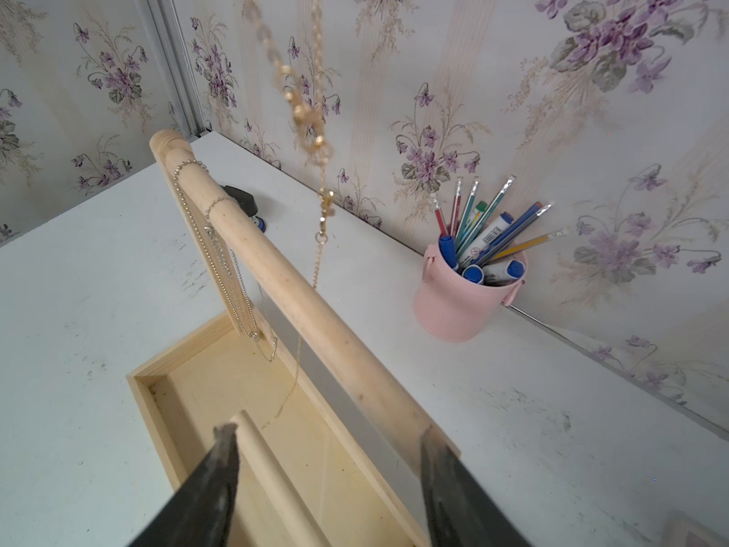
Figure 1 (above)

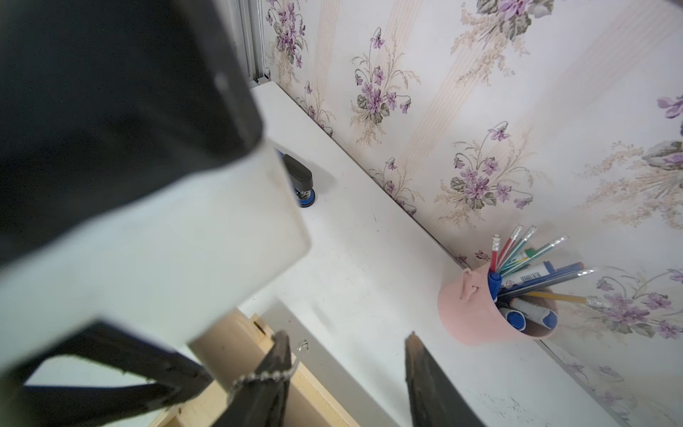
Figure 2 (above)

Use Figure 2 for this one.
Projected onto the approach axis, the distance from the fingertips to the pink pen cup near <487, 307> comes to 6 inches.
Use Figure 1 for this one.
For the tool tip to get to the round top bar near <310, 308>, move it 0 inches left, 1 inch up and 2 inches forward.
